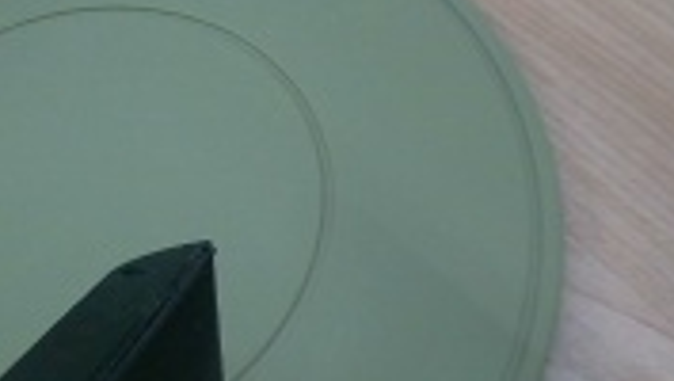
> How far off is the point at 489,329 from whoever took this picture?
Approx. 5.5 inches.
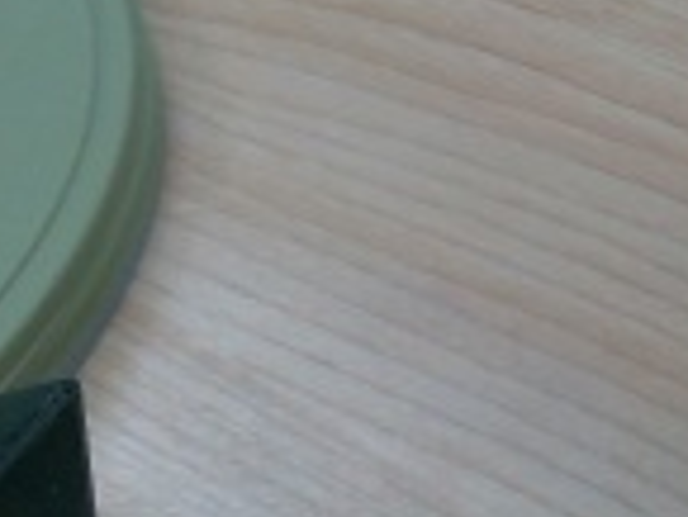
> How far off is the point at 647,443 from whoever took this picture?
Approx. 5.3 inches.
